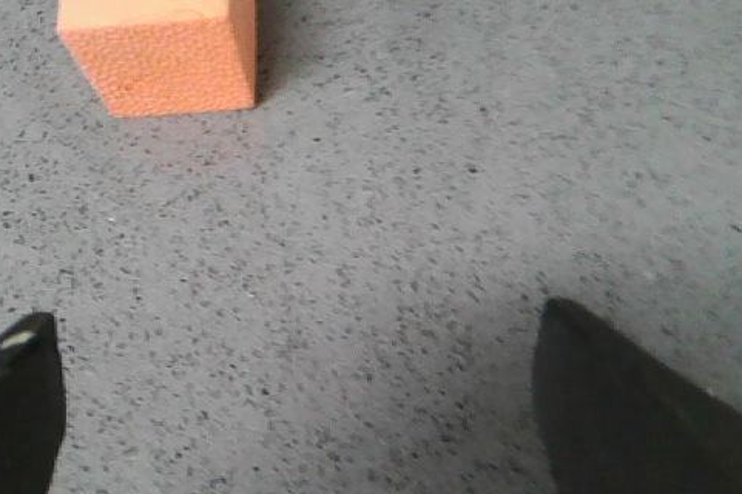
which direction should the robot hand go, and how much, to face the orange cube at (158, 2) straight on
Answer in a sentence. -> The end effector points straight at the orange cube at (158, 2) after shifting 5.1 centimetres to the left and 2.9 centimetres up.
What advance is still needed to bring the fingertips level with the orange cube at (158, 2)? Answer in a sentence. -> Along the gripper's pointing direction, the orange cube at (158, 2) lies ahead of the fingertips by 16.3 centimetres.
